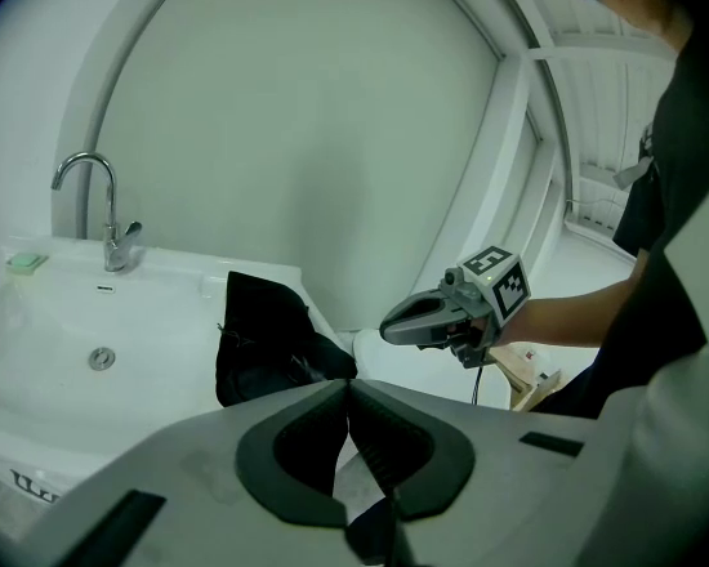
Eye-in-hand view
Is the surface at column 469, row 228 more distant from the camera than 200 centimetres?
No
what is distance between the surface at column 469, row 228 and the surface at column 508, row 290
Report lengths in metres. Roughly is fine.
0.92 metres
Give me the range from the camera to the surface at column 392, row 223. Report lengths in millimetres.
884 millimetres
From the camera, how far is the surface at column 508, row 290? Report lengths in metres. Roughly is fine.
0.20 metres
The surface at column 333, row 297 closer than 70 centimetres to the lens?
No
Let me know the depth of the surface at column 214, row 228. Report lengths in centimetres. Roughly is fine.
53 centimetres
